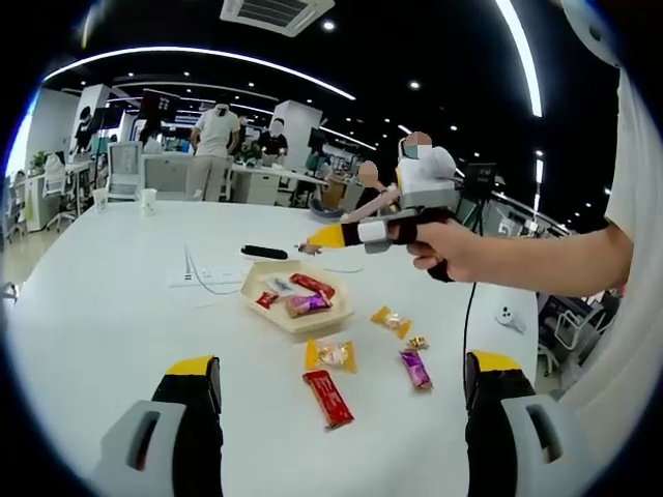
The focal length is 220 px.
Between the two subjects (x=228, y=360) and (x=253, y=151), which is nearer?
(x=228, y=360)

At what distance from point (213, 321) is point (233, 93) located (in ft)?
21.885

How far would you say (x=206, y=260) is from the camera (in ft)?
1.409

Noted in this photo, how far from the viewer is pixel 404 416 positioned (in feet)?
0.728

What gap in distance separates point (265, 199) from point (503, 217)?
6.008m

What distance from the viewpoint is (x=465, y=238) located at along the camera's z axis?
0.708 feet

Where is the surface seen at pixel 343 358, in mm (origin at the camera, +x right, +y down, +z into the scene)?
(6, 145, 282)

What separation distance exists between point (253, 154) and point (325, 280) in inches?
114.76

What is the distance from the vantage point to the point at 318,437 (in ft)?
0.581

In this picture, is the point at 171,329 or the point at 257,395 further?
the point at 171,329

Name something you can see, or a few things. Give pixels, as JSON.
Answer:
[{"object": "container", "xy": [334, 316]}]

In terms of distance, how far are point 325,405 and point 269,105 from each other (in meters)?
6.989

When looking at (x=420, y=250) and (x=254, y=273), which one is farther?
(x=254, y=273)

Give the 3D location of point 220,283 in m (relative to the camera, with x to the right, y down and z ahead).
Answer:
(-0.230, 0.055, 0.378)

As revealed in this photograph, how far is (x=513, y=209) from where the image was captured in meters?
4.659

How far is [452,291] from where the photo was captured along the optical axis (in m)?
0.661

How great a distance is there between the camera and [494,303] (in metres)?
0.664

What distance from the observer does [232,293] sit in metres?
0.363
